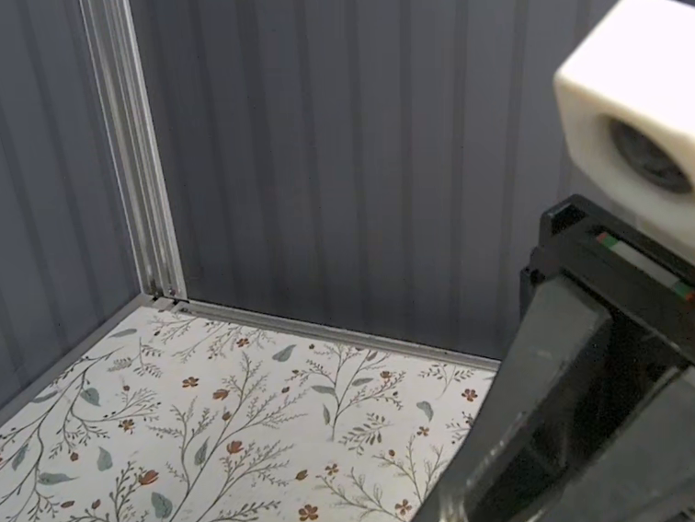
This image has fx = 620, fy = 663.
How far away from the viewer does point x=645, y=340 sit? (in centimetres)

Looks like 13.7 cm.

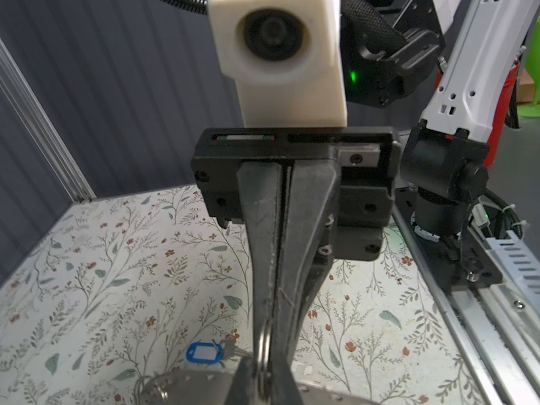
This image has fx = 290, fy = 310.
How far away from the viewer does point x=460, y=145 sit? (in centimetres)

Looks like 32.5 cm.

